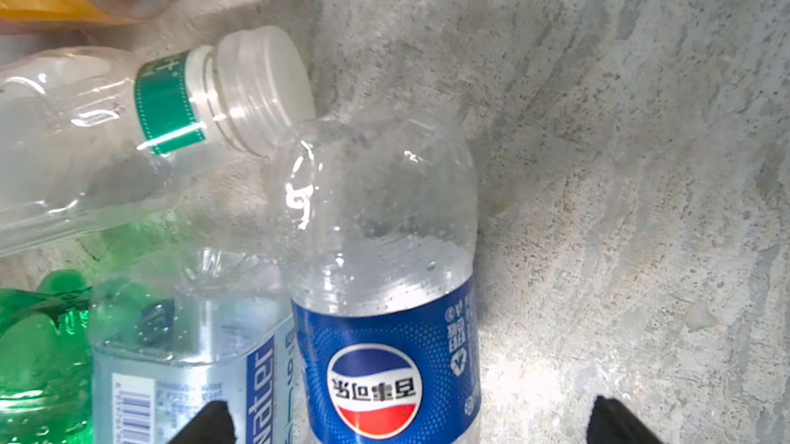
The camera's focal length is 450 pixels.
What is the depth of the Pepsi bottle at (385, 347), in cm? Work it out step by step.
Physical span ≈ 5.1 cm
Opposite edges: (300, 349), (478, 345)
Apparent span = √((478 − 300)² + (349 − 345)²) = 178 px
Distance = focal length × physical span / apparent span = 450 × 5.1 / 178 = 12.9 cm
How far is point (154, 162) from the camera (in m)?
0.151
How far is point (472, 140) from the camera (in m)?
0.167
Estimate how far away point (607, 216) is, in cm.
15.9
